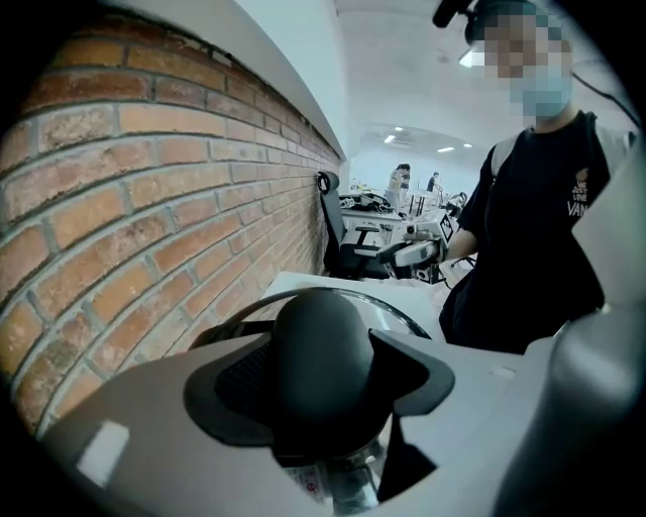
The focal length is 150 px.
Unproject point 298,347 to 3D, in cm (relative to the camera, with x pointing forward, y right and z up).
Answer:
(9.1, -1.6, -5.9)

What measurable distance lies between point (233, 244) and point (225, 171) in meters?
0.18

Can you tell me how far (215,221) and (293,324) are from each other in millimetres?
323

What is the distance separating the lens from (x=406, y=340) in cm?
8.5

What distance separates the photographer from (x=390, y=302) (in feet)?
1.53

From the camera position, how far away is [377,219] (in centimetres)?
148.1

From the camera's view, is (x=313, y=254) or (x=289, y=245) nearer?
(x=289, y=245)

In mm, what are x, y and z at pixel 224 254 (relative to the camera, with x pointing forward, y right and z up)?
(338, -241, 8)

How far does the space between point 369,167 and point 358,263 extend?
13.164 ft

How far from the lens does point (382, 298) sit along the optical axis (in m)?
0.48

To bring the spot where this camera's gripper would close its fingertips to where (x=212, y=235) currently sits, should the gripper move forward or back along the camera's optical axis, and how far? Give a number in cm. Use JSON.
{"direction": "forward", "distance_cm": 18.4}

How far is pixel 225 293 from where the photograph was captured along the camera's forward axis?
347mm

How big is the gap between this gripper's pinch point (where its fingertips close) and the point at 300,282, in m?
0.47

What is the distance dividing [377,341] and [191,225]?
1.139ft

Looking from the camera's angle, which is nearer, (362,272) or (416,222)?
(416,222)

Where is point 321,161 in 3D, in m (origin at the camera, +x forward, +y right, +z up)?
(1.186, -0.008, 0.842)

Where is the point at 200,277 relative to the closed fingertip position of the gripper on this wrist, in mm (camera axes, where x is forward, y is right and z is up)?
(160, -266, 13)

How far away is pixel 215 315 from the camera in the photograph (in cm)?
31.2

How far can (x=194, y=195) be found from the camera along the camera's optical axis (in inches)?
9.13

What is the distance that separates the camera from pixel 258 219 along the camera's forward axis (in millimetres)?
465

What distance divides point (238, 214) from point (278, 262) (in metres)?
0.30

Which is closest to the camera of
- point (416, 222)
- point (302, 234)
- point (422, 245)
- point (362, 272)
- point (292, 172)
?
point (422, 245)

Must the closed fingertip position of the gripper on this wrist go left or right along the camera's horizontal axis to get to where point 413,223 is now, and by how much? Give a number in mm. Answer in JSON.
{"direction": "right", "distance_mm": 210}

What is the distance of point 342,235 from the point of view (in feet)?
4.36

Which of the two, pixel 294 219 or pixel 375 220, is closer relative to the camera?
pixel 294 219

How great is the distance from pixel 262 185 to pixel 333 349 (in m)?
0.52

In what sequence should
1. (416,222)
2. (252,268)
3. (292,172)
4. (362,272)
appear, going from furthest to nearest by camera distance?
1. (362,272)
2. (292,172)
3. (252,268)
4. (416,222)
